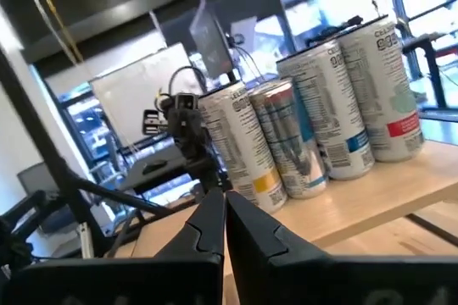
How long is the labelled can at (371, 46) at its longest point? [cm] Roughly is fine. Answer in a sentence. In the real world, the longest dimension of the labelled can at (371, 46) is about 15 centimeters.
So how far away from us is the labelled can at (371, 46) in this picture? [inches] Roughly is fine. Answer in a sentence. The camera is separated from the labelled can at (371, 46) by 11 inches.
